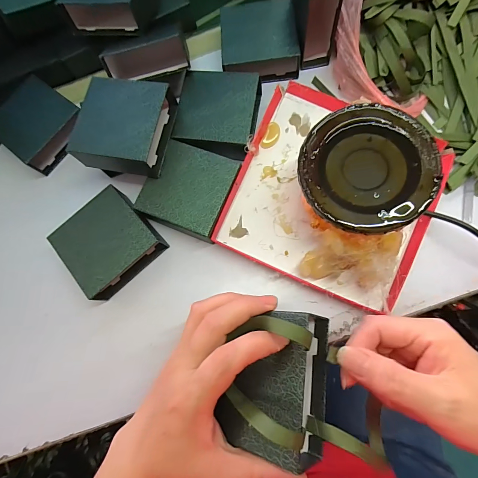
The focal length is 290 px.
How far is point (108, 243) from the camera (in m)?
0.31
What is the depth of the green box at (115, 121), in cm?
31.8
